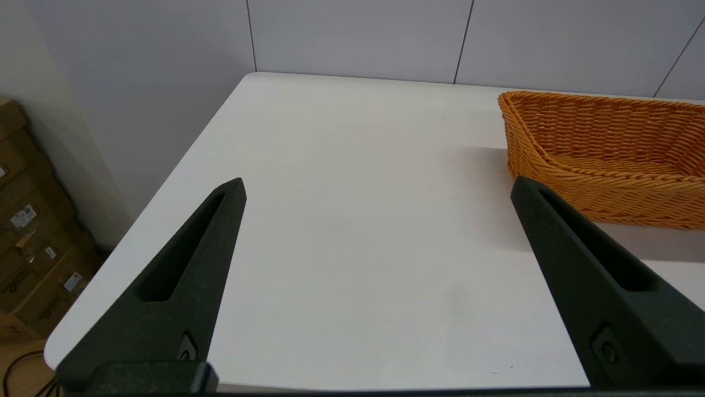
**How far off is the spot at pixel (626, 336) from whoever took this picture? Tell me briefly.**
Looks like 7.2 cm.

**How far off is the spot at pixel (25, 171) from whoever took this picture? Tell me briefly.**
Looks like 85.8 cm.

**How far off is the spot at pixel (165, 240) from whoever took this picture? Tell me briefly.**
Looks like 35.0 cm.

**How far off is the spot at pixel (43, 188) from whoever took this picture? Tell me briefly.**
Looks like 91.0 cm.

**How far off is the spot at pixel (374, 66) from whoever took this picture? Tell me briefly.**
Looks like 68.9 cm.

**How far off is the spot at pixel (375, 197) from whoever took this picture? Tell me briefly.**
Looks like 43.1 cm.

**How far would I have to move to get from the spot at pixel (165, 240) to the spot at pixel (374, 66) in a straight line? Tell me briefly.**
Roughly 50.5 cm in a straight line.

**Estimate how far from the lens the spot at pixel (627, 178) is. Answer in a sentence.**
The camera is 34.9 cm from the spot at pixel (627, 178).

